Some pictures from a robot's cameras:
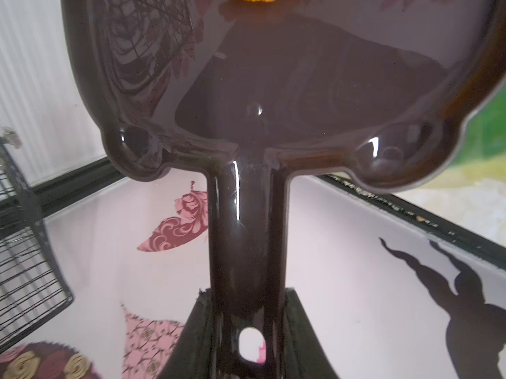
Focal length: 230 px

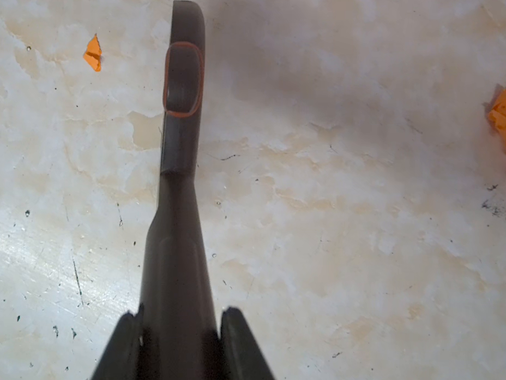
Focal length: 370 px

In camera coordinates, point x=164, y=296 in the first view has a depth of 0.259 metres.
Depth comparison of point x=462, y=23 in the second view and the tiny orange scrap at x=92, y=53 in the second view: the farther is point x=462, y=23 in the second view.
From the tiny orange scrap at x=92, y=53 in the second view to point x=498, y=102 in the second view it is 0.347 metres.
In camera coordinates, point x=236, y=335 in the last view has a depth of 0.080 metres.
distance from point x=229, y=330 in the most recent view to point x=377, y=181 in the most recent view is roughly 0.281 metres
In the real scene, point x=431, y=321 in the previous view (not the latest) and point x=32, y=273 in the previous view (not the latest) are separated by 0.457 metres, point to point.
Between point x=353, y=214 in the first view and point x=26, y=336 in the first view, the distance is 0.434 metres.
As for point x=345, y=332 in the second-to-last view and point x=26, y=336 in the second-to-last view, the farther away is point x=345, y=332 in the second-to-last view.
